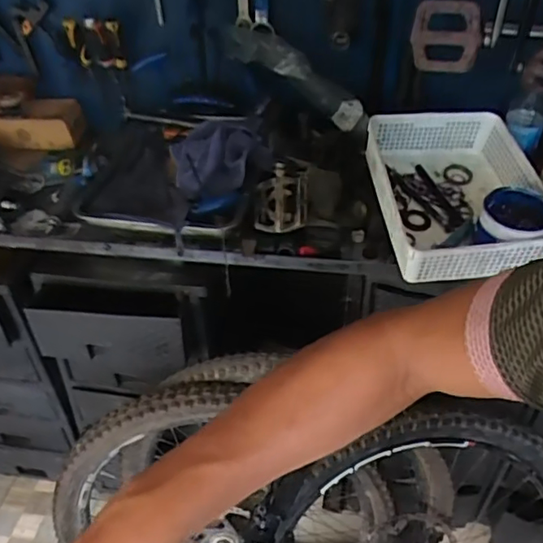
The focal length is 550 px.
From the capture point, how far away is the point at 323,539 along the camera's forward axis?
4.545 feet

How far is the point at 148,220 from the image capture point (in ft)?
2.96

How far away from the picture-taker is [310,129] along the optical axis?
120.1cm

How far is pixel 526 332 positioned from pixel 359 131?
37.25 inches

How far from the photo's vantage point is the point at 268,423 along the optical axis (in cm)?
38.8

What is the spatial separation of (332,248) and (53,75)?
771 millimetres

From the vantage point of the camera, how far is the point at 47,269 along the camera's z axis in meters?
1.09

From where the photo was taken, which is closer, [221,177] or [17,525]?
[221,177]

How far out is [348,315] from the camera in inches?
40.43

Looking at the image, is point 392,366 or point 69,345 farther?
point 69,345

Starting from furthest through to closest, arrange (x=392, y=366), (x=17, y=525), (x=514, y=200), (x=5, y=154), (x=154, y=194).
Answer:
(x=17, y=525) > (x=5, y=154) > (x=154, y=194) > (x=514, y=200) > (x=392, y=366)

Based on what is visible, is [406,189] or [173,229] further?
[406,189]

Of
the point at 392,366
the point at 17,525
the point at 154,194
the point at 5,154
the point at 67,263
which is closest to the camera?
the point at 392,366

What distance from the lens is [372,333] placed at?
1.345 feet

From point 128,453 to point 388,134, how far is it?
810mm

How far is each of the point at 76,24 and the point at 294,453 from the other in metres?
1.07

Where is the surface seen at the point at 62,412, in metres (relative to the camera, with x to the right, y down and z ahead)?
(-0.507, 0.342, 1.342)

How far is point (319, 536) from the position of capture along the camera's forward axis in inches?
54.46

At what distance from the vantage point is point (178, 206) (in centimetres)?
92.8

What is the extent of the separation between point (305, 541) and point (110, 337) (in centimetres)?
74.8

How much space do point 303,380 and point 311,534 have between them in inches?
45.13

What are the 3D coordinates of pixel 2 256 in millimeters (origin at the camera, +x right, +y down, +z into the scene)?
(-528, -29, 1085)

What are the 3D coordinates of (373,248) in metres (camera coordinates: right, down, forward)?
(0.180, -0.041, 0.975)
